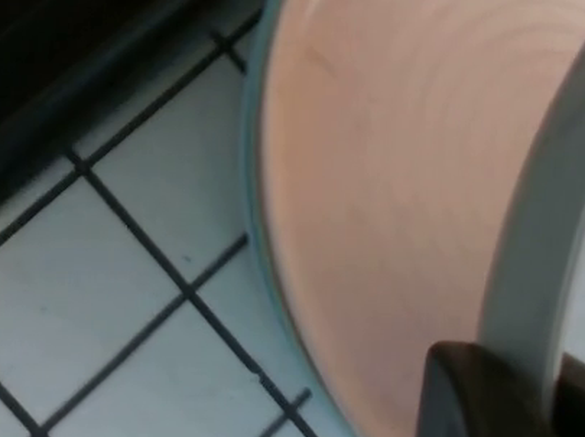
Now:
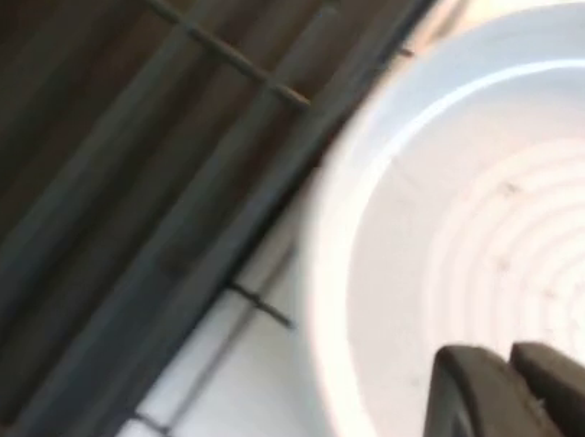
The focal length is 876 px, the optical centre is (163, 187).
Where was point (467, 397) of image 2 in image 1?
on the gripper
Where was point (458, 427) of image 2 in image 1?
on the gripper
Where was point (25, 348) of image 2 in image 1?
out of view
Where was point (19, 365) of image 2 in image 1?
out of view
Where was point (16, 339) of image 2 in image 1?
out of view
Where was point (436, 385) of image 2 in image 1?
on the gripper
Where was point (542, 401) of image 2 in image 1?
on the gripper
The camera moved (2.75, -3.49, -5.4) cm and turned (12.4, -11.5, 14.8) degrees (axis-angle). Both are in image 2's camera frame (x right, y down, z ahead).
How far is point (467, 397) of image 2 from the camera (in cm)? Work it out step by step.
In image 1: it moves with the camera, so can't triangulate
Estimated depth ≈ 9.9 cm
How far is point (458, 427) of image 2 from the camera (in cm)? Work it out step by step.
In image 1: it moves with the camera, so can't triangulate
Estimated depth ≈ 10.1 cm
